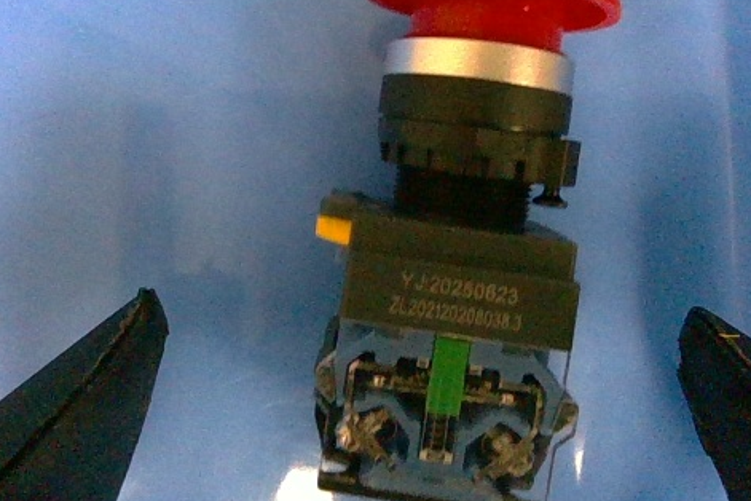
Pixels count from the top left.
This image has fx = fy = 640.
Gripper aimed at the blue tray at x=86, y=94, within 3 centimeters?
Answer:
nope
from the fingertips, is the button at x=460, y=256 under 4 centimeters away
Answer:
yep
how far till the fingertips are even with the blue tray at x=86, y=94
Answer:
36 millimeters or so.
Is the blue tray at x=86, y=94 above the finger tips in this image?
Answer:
Yep.
